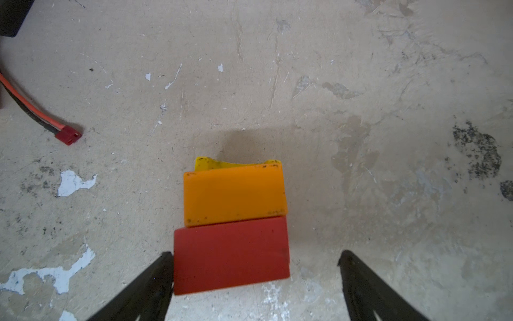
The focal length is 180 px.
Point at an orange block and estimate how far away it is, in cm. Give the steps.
Pixel: (234, 194)
Endpoints: (183, 200), (284, 187)
Size in the image = sqrt((284 - 183)^2 + (200 - 187)^2) = 102 px
True size ≈ 5.7 cm
Distance from the camera = focal length * true size / size in the image = 180 * 5.7 / 102 = 10.1 cm
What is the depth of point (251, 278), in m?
0.092
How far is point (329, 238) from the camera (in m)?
0.157
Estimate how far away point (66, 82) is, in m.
0.172
